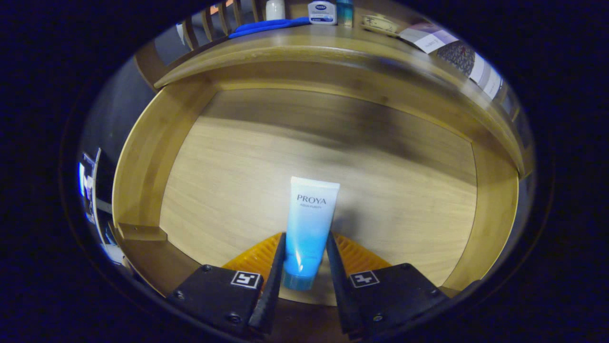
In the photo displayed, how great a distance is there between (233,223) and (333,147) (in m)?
0.146

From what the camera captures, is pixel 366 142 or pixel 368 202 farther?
pixel 366 142

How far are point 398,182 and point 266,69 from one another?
0.242m

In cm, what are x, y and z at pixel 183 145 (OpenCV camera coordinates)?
(-20.6, -5.4, 18.3)

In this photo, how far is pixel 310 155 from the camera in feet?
0.541

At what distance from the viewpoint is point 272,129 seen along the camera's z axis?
0.588 ft

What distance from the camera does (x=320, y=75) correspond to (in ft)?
0.525

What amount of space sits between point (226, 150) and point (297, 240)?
0.485 feet

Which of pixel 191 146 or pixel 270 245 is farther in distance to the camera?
pixel 191 146

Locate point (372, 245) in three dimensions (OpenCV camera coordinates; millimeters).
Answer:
(65, 83, 131)

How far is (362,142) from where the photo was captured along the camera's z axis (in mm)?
167

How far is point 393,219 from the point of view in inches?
5.40

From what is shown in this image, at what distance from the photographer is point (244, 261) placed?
8.2 centimetres

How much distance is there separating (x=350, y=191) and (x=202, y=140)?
218mm

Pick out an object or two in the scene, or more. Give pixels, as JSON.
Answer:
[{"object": "countertop", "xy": [304, 40]}]

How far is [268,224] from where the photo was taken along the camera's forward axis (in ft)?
0.469

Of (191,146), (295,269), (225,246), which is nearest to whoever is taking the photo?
(295,269)

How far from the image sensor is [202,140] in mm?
183
